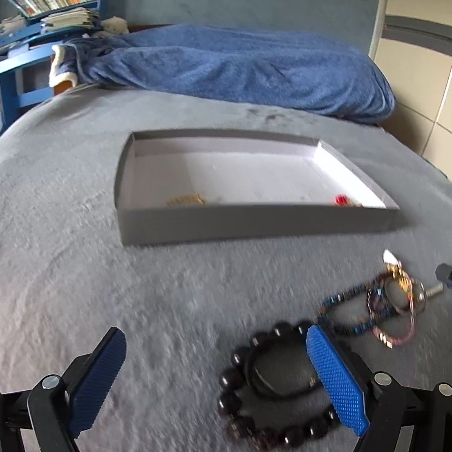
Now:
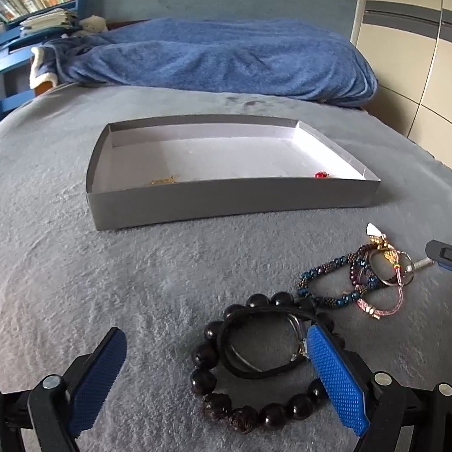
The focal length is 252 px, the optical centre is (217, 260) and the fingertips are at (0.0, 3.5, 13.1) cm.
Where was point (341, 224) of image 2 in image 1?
[359, 251]
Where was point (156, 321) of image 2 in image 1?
[183, 343]
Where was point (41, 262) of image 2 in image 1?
[63, 274]
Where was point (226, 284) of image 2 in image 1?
[251, 309]
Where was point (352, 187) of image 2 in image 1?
[372, 214]
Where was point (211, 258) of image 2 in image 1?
[237, 283]
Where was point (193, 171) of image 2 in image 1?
[218, 188]
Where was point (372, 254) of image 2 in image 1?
[387, 282]
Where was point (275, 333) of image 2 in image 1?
[296, 358]
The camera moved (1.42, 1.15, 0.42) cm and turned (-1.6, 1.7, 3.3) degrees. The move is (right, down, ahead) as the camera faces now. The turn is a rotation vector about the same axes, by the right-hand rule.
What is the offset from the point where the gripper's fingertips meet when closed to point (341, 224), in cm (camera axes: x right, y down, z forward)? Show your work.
Same point in image 1: (359, 251)
Lens distortion: too large to triangulate
Depth ≈ 22.7 cm
Right of the camera ≈ 12.3 cm
Down from the camera ≈ -3.6 cm
Offset = (right, down, depth) - fingertips = (12.3, -3.6, 22.7) - (0.0, 3.5, 13.1) = (12.3, -7.1, 9.6) cm
Between the fingers? no
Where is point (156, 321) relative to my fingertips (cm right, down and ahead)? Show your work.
Same point in image 1: (183, 343)
Lens distortion: too large to triangulate
Depth ≈ 14.3 cm
Right of the camera ≈ -3.6 cm
Down from the camera ≈ 3.6 cm
Offset = (right, down, depth) - fingertips = (-3.6, 3.6, 14.3) - (0.0, 3.5, 13.1) = (-3.6, 0.1, 1.2) cm
Between the fingers? maybe
